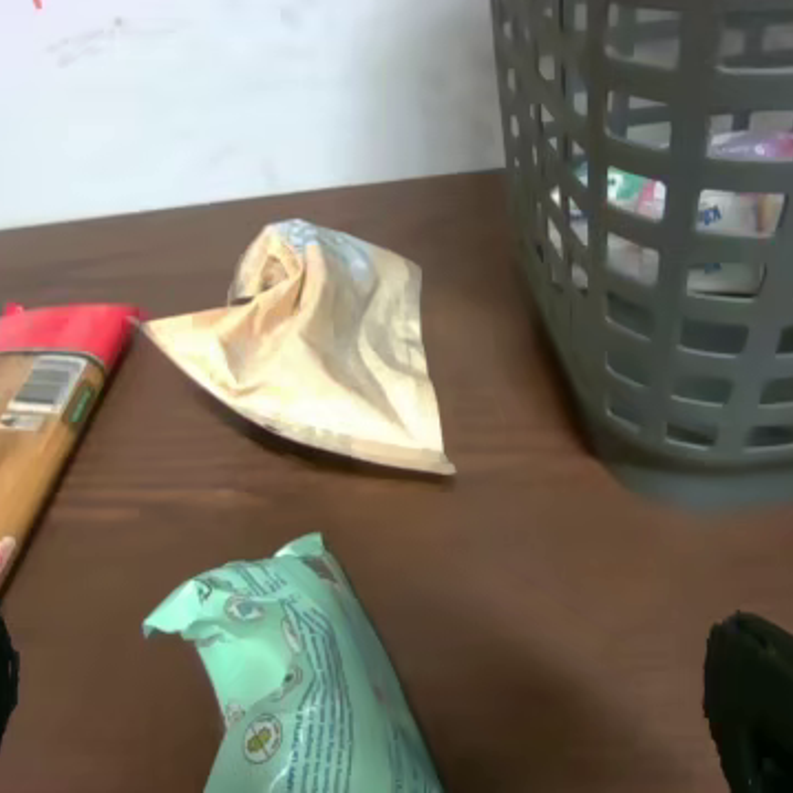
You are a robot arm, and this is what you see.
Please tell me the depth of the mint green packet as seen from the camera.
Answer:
0.198 meters.
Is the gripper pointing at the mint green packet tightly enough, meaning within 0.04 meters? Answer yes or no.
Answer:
No.
